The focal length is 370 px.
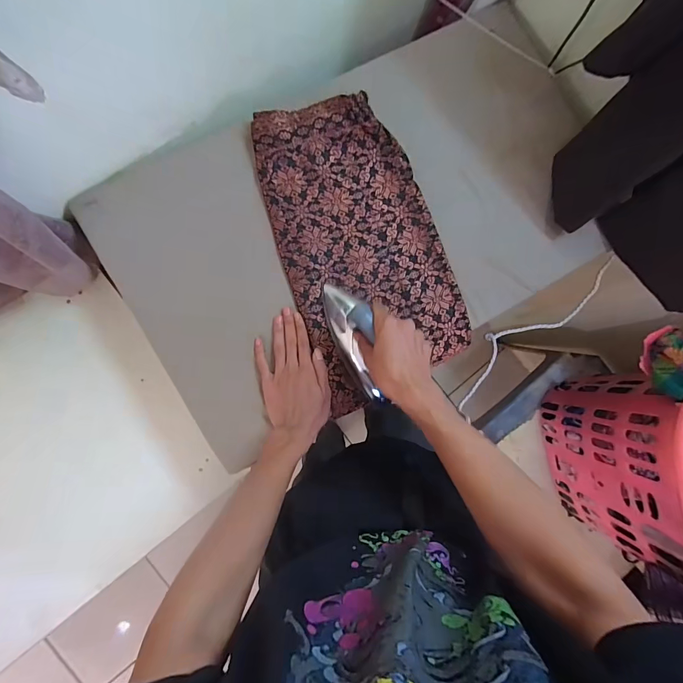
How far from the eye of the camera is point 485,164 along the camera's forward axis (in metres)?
0.64

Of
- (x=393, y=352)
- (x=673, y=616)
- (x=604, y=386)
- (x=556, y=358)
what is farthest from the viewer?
(x=556, y=358)

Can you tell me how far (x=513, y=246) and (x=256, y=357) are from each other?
18.03 inches

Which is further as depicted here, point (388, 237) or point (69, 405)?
point (69, 405)

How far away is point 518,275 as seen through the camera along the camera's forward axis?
621 millimetres

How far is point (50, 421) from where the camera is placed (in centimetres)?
71.9

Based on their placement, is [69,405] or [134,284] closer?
[134,284]

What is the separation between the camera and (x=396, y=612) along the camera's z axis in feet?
0.87

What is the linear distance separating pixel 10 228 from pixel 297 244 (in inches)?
13.70

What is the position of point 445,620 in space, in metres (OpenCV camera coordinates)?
(0.084, 0.226, 0.303)

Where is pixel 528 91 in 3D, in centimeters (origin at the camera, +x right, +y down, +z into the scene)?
(32.0, -42.8, 64.1)

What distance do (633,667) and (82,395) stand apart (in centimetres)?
87.2

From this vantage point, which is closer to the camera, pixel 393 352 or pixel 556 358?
pixel 393 352

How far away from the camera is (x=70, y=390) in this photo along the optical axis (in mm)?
731

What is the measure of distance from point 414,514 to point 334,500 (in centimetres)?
11.5

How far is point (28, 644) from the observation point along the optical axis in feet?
2.29

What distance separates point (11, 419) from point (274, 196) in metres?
0.62

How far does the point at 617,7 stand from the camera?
54.9cm

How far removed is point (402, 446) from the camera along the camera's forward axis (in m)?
0.54

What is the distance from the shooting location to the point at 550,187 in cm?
63.6

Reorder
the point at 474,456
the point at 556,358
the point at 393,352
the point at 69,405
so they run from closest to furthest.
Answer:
the point at 474,456 → the point at 393,352 → the point at 69,405 → the point at 556,358

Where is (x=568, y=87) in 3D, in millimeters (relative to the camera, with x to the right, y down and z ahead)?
(396, -445, 655)

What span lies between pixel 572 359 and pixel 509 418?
254 mm
